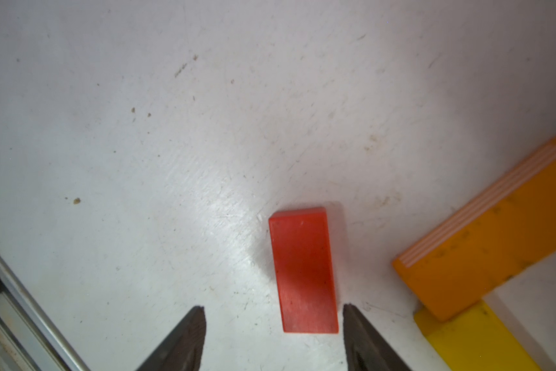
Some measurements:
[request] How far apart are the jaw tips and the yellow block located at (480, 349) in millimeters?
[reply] Around 92 millimetres.
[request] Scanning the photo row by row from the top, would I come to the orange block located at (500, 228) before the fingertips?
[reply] Yes.
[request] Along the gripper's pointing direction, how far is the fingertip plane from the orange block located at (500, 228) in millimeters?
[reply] Around 14 millimetres.
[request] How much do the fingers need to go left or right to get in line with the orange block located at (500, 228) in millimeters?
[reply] Right 93 millimetres.
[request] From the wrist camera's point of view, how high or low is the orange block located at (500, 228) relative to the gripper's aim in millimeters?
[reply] Up 35 millimetres.
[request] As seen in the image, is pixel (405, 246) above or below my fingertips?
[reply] Above.
